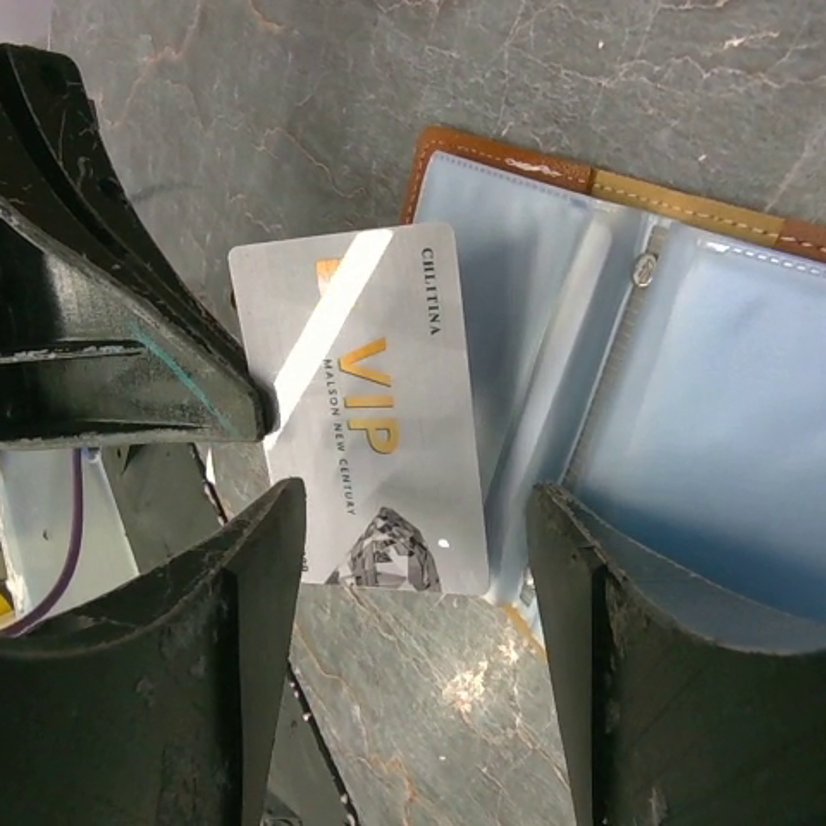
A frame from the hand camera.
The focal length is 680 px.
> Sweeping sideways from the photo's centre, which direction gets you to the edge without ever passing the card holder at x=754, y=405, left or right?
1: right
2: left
2
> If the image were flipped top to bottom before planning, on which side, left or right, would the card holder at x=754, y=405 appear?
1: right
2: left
1
